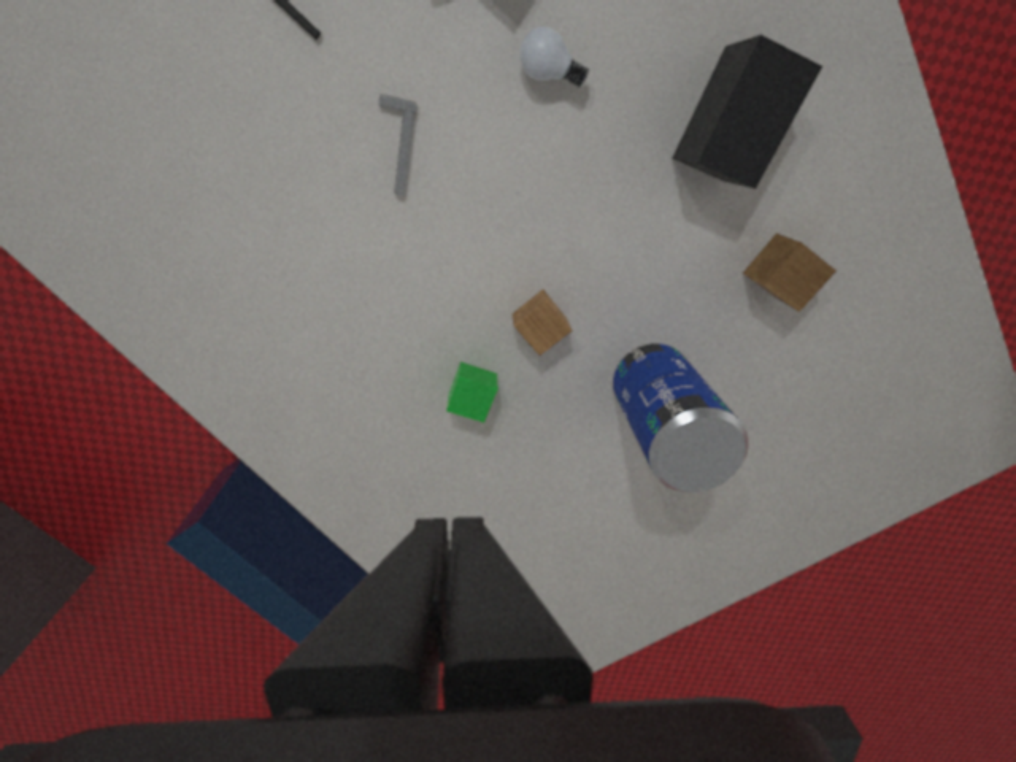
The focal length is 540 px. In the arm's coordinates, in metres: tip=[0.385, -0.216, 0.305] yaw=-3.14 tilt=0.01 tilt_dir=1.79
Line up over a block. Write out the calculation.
Block: at (540, 323)
Where the gripper would land: (473, 250)
Gap right in the picture: about 0.048 m
Gap up in the picture: about -0.047 m
Picture right, in the arm's axes = (cos(yaw), sin(yaw)) = (cos(-3.14), sin(-3.14)) = (-1.000, -0.002)
Picture up, in the arm's axes = (-sin(yaw), cos(yaw)) = (0.002, -1.000)
Move = gap right * picture right + gap up * picture up = 0.048 * (-1.000, -0.002) + (-0.047) * (0.002, -1.000) = (-0.048, 0.047) m
Target = tip + move = (0.385, -0.216) + (-0.048, 0.047) = (0.337, -0.169) m
Distance to move = sqrt((-0.048)^2 + 0.047^2) = 0.067 m
Lined up already (within 0.02 m)? 0.067 >= 0.02, so no
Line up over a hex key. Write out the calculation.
Hex key: at (405, 137)
Where the gripper would land: (473, 250)
Gap right in the picture: about -0.044 m
Gap up in the picture: about 0.080 m
Picture right, in the arm's axes = (cos(yaw), sin(yaw)) = (cos(-3.14), sin(-3.14)) = (-1.000, -0.002)
Picture up, in the arm's axes = (-sin(yaw), cos(yaw)) = (0.002, -1.000)
Move = gap right * picture right + gap up * picture up = -0.044 * (-1.000, -0.002) + 0.080 * (0.002, -1.000) = (0.044, -0.080) m
Target = tip + move = (0.385, -0.216) + (0.044, -0.080) = (0.429, -0.296) m
Distance to move = sqrt(0.044^2 + (-0.080)^2) = 0.091 m
Lined up already (within 0.02 m)? 0.091 >= 0.02, so no
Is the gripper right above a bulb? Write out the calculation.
Bulb: at (550, 57)
Where the gripper would land: (473, 250)
Gap right in the picture: about 0.052 m
Gap up in the picture: about 0.124 m
Picture right, in the arm's axes = (cos(yaw), sin(yaw)) = (cos(-3.14), sin(-3.14)) = (-1.000, -0.002)
Picture up, in the arm's axes = (-sin(yaw), cos(yaw)) = (0.002, -1.000)
Move = gap right * picture right + gap up * picture up = 0.052 * (-1.000, -0.002) + 0.124 * (0.002, -1.000) = (-0.052, -0.124) m
Target = tip + move = (0.385, -0.216) + (-0.052, -0.124) = (0.333, -0.340) m
Distance to move = sqrt((-0.052)^2 + (-0.124)^2) = 0.134 m
Lined up (within 0.02 m)? 0.134 >= 0.02, so no
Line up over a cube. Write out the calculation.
Cube: at (472, 392)
Where the gripper would land: (473, 250)
Gap right in the picture: about -0.005 m
Gap up in the picture: about -0.104 m
Picture right, in the arm's axes = (cos(yaw), sin(yaw)) = (cos(-3.14), sin(-3.14)) = (-1.000, -0.002)
Picture up, in the arm's axes = (-sin(yaw), cos(yaw)) = (0.002, -1.000)
Move = gap right * picture right + gap up * picture up = -0.005 * (-1.000, -0.002) + (-0.104) * (0.002, -1.000) = (0.005, 0.104) m
Target = tip + move = (0.385, -0.216) + (0.005, 0.104) = (0.390, -0.112) m
Distance to move = sqrt(0.005^2 + 0.104^2) = 0.104 m
Lined up already (within 0.02 m)? 0.104 >= 0.02, so no
